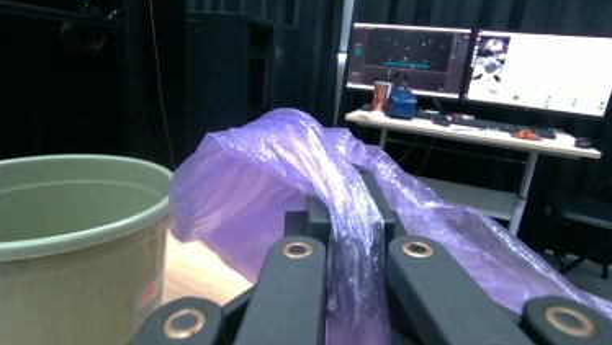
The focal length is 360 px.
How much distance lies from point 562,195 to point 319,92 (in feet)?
4.76

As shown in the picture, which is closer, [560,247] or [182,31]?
[182,31]

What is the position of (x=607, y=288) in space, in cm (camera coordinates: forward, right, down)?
(172.4, 145.9, 56.1)

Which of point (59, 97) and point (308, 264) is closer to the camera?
point (308, 264)

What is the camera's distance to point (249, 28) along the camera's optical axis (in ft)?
5.32

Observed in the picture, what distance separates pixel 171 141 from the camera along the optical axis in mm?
1660

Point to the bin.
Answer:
(49,237)

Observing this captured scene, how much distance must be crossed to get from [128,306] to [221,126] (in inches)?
60.33

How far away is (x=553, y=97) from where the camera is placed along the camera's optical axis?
167.5 centimetres

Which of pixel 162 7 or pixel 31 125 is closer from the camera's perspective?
pixel 31 125

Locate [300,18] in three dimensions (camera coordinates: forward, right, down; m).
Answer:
(2.218, -0.037, -0.973)

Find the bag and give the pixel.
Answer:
(319, 170)

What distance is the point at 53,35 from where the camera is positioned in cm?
130.8

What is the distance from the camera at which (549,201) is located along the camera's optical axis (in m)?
1.67

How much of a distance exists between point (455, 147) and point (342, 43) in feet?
3.02

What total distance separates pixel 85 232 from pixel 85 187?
0.646 ft

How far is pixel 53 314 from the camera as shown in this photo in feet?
0.85

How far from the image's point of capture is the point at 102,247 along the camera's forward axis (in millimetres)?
261

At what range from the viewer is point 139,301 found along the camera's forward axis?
315mm
